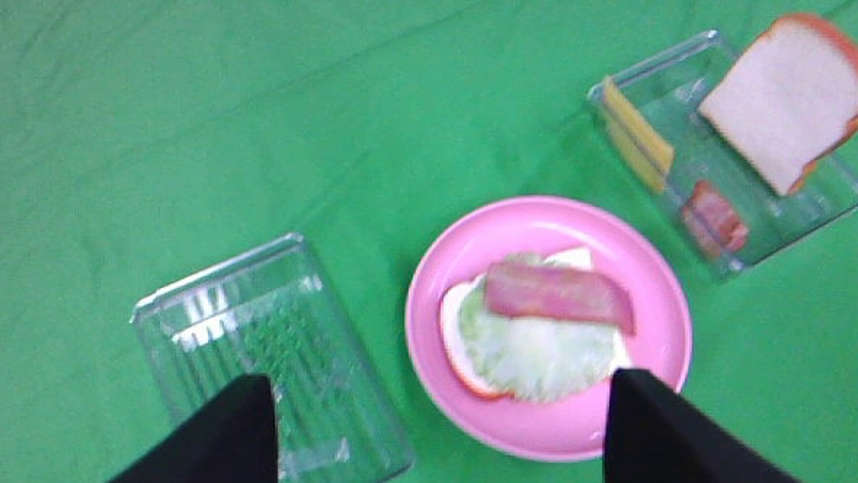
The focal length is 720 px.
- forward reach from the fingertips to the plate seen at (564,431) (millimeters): 295
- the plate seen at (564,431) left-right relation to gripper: right
